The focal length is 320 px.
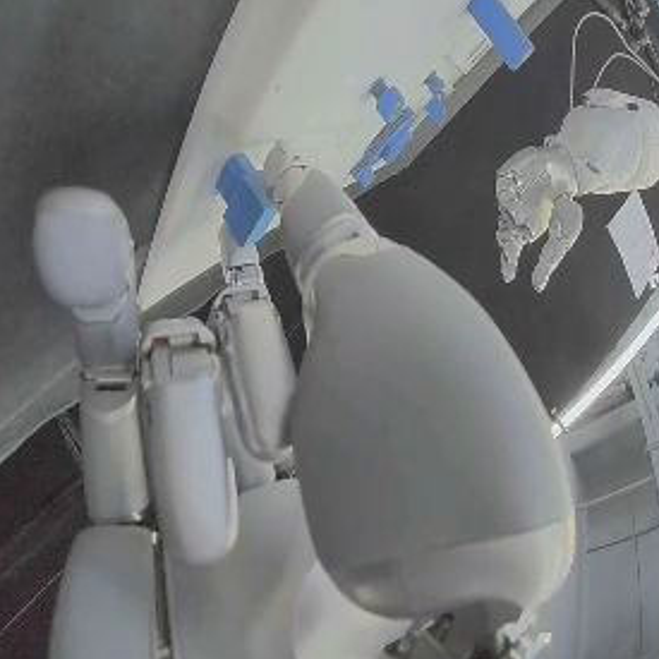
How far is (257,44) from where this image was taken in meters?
0.07

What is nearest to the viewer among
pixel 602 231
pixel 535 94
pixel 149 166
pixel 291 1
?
pixel 291 1

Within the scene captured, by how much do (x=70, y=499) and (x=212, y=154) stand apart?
0.69m

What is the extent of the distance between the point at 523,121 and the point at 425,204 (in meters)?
0.41

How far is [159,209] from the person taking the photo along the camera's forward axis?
11.9 cm

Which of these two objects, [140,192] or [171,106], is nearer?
[171,106]

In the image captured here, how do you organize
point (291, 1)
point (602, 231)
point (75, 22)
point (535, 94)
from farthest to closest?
point (602, 231), point (535, 94), point (291, 1), point (75, 22)

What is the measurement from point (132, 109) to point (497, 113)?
872 millimetres

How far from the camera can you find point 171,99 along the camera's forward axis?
78 mm

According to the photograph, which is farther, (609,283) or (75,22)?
(609,283)

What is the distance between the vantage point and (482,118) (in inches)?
27.50

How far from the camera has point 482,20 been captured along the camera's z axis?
0.12 m

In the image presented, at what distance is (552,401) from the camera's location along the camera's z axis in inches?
44.89

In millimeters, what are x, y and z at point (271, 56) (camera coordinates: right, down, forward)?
(-16, -59, 74)

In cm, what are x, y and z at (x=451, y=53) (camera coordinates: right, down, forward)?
(10.1, -17.7, 21.2)

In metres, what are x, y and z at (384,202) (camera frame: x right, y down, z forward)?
(0.187, -0.341, 1.040)

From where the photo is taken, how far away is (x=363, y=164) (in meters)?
0.30

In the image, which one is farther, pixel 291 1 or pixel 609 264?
pixel 609 264

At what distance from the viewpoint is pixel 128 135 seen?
0.07 metres

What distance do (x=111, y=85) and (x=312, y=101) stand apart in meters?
0.07

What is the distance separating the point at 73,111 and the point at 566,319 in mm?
1391

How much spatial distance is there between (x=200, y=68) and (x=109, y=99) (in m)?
0.03

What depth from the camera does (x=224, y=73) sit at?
0.08m
